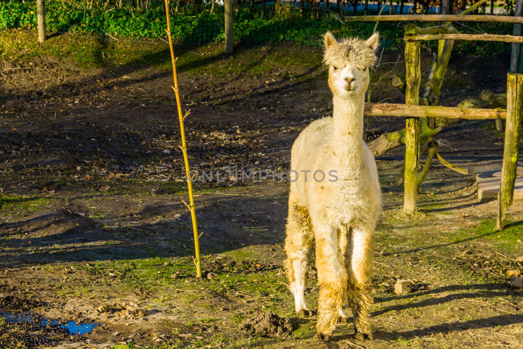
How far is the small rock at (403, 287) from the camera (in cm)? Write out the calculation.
Edge pixels: (394, 287), (410, 287)
Physical size ≈ 17.9 cm
Size in pixels = 410 − 394 = 16 px
Focal length ≈ 1100 px
Distance = focal length × physical size / size in pixels = 1100 × 17.9 / 16 = 1230.6 cm
